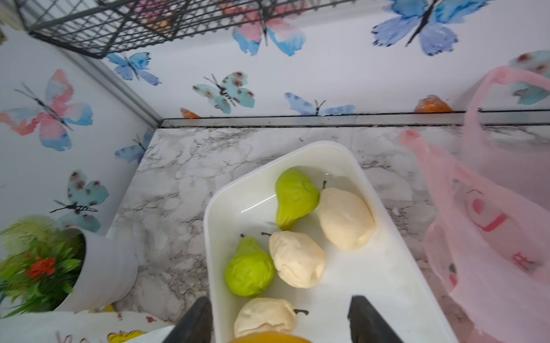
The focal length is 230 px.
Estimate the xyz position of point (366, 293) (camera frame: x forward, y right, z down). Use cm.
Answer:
(30.2, 12.4, 15.5)

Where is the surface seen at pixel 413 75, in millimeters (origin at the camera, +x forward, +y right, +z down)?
(360, 215, -138)

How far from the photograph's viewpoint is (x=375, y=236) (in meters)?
0.321

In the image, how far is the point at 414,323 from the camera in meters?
0.273

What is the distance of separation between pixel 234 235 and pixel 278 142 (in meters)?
0.193

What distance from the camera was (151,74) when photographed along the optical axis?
51.1 cm

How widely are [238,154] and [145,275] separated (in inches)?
11.30

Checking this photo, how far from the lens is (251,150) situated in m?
0.482

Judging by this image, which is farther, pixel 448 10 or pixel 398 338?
pixel 448 10

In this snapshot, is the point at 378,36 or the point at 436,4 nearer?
the point at 436,4

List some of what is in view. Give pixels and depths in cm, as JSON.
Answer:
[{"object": "potted plant", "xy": [64, 268], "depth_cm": 32.4}]

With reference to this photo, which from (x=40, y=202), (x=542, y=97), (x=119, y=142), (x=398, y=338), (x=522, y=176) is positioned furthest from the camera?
(x=119, y=142)

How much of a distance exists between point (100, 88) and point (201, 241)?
0.422 m

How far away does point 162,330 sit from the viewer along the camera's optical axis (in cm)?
22.6

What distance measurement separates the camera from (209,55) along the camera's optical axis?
43.0 centimetres

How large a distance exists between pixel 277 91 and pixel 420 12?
248 mm

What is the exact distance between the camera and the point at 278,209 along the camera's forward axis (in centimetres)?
35.2

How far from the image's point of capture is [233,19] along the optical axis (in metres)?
0.346
